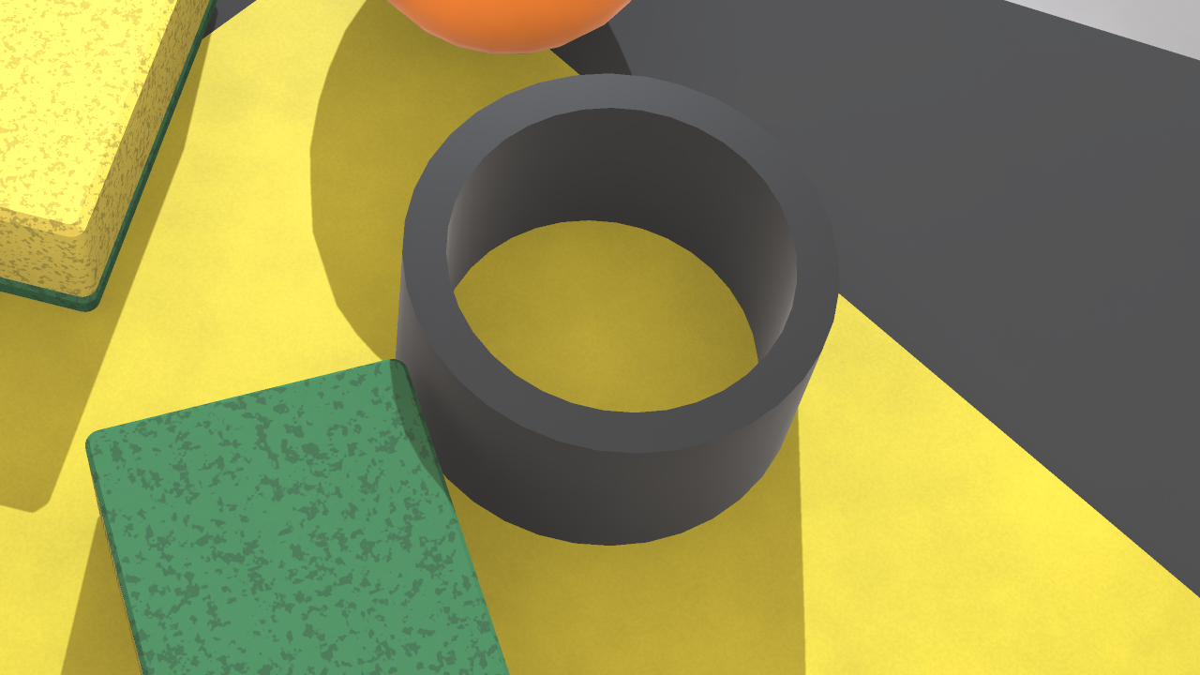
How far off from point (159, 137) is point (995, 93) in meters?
0.21

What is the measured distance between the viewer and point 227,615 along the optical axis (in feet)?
1.43

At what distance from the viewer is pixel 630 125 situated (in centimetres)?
49.5

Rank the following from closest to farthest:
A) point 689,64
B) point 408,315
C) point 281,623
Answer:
point 281,623, point 408,315, point 689,64

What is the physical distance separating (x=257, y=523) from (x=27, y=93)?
0.381 ft

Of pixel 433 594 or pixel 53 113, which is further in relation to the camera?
pixel 53 113

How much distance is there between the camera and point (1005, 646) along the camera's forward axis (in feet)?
1.61

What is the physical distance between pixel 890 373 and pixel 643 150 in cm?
8.0

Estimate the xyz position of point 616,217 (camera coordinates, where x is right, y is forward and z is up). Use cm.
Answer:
(0.4, 53.0, 2.9)

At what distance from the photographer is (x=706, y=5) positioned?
1.869ft

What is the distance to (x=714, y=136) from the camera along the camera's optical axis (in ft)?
1.60

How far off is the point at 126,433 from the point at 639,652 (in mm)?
120

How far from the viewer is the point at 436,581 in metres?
0.45

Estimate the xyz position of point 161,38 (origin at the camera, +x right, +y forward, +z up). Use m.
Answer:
(-0.100, 0.501, 0.068)

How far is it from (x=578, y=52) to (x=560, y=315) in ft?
0.26

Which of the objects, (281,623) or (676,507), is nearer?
(281,623)

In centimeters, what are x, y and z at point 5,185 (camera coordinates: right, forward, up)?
(-12.9, 47.6, 3.3)

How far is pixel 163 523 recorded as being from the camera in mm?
444

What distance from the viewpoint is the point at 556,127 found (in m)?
0.49

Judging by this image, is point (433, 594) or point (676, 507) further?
point (676, 507)

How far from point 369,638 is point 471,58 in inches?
6.80

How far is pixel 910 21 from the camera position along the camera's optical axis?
575 mm

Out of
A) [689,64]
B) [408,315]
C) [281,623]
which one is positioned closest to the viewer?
[281,623]
